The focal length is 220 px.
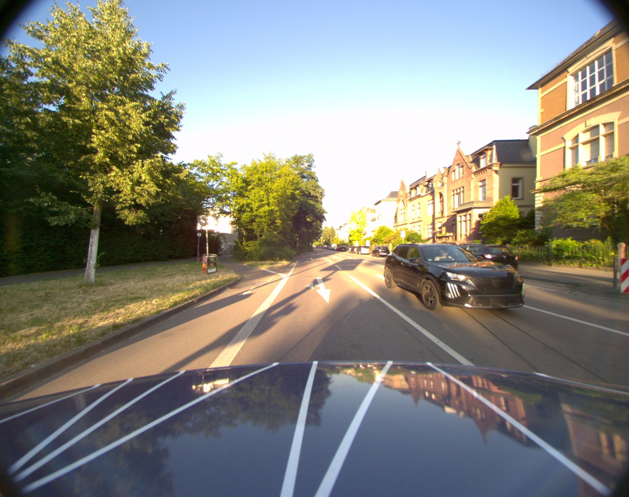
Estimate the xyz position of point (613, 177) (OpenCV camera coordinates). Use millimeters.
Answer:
(14343, -3555, 10634)

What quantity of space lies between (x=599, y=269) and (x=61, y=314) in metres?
20.7

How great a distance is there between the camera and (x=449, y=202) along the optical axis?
104 ft

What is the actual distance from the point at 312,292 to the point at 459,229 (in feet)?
85.4

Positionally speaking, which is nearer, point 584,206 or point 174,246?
point 584,206

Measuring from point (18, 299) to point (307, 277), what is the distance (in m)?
9.79

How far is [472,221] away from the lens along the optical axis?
24.9 m

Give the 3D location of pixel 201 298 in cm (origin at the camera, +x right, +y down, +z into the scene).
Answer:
(-367, 153, 710)

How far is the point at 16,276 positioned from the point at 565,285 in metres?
26.8

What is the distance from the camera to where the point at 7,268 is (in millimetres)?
11800

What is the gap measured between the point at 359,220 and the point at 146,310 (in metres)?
76.3

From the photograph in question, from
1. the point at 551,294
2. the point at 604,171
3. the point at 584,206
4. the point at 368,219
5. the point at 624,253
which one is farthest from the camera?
the point at 368,219

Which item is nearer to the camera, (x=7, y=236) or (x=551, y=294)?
(x=551, y=294)

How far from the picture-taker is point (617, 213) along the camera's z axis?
1228 cm

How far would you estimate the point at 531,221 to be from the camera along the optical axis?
20.8 meters

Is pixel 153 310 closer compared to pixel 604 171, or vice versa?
pixel 153 310

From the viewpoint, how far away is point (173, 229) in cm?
2435

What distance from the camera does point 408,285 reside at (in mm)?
5995

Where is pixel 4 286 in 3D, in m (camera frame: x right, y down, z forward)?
(-13.37, 1.54, 9.50)

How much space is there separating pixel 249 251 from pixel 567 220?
2454cm

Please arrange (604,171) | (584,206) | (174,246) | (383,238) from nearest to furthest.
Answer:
(604,171)
(584,206)
(174,246)
(383,238)

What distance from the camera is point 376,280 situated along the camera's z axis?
32.9ft

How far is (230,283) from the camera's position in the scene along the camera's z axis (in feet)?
32.4
